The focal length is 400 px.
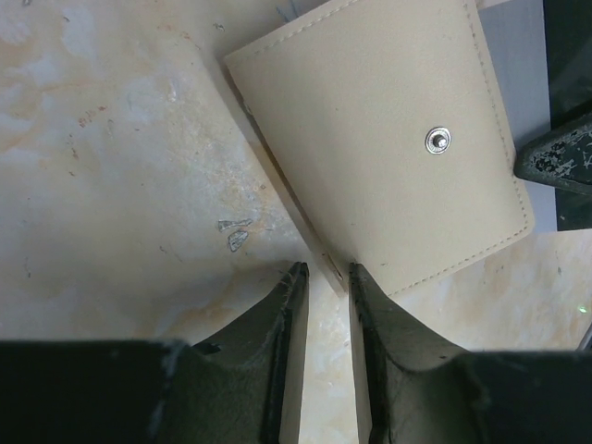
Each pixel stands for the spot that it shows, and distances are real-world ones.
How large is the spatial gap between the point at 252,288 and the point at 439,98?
0.09 metres

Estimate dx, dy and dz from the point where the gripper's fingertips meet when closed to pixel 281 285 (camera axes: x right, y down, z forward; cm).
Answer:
(-1.6, -0.1, -3.0)

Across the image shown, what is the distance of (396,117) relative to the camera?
12.7 centimetres

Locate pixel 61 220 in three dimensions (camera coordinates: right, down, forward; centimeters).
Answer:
(-6.3, 0.0, 11.3)

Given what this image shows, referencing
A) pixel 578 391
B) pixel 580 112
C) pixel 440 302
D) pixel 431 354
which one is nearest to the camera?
pixel 578 391

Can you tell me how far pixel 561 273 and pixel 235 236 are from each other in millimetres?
250

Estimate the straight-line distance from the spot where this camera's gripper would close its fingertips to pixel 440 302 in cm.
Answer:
8.7

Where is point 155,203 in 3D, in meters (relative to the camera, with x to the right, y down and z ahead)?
(-0.042, -0.005, 0.124)

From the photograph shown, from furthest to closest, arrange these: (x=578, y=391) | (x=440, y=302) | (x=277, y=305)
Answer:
(x=440, y=302) > (x=277, y=305) > (x=578, y=391)

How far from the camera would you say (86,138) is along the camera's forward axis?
11.3 centimetres

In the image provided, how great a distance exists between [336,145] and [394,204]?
3.0cm

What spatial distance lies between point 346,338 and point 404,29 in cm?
12.2

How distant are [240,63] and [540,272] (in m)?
0.24

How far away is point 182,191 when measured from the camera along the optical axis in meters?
0.13

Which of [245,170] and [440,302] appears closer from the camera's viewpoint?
[245,170]

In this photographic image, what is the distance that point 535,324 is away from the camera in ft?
0.85

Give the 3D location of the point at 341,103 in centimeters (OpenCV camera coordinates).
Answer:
(1.5, -3.7, 12.5)

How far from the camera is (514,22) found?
0.12 metres

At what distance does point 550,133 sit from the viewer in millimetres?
125

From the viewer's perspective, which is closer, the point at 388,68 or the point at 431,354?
the point at 431,354

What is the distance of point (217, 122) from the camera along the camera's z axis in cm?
13.0

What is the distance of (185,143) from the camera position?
0.13 m

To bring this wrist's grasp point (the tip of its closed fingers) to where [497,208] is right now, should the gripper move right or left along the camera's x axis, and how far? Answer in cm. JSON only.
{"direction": "right", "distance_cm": 6.2}

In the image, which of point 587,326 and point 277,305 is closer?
point 277,305

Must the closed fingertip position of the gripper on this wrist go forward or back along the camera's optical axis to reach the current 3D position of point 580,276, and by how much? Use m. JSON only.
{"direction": "forward", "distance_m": 0.139}

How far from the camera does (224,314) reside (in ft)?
0.46

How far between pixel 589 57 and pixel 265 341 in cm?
12.5
